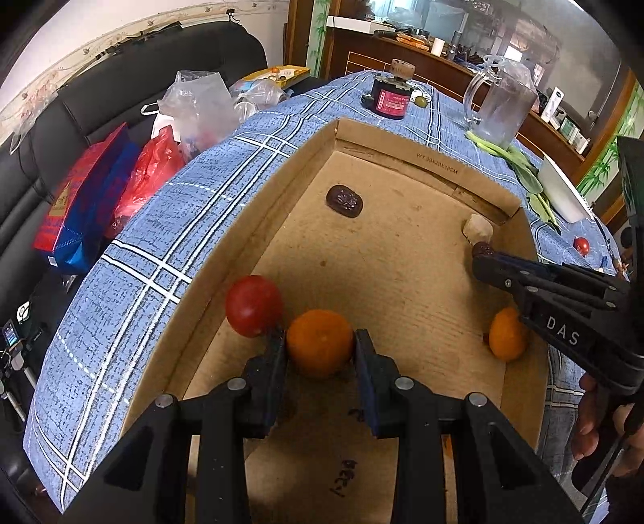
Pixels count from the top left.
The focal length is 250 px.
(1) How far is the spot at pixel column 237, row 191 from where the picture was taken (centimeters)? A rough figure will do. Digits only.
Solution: 18
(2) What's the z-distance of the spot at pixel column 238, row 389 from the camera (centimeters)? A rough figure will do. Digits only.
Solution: 7
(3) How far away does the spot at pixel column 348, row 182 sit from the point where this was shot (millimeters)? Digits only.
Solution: 203
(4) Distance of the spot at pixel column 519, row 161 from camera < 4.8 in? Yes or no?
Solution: no
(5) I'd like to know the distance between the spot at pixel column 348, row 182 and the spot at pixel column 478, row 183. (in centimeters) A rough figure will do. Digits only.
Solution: 13
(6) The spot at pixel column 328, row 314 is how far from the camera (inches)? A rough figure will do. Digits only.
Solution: 5
